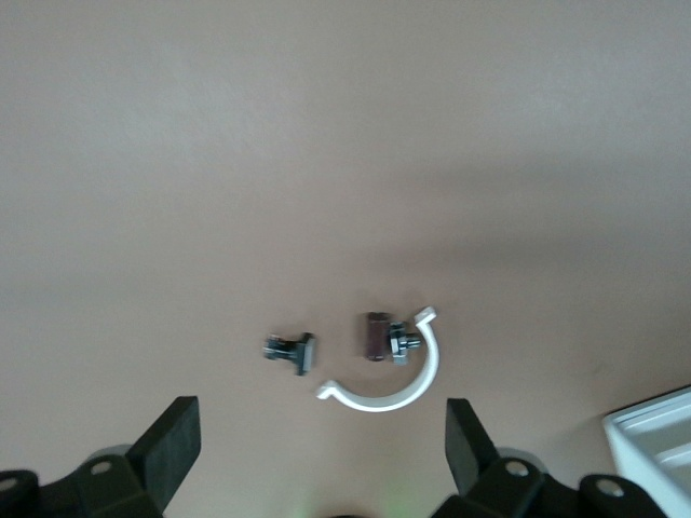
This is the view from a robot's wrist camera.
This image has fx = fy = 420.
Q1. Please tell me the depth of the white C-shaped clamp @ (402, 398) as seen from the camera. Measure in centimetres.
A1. 58.9 centimetres.

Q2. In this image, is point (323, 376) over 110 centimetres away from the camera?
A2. No.

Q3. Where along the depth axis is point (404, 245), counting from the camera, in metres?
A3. 0.545 metres.

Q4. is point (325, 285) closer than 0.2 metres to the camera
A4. No.

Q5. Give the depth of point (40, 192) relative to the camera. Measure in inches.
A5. 20.3 inches.

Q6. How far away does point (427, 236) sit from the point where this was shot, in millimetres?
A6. 542 millimetres.

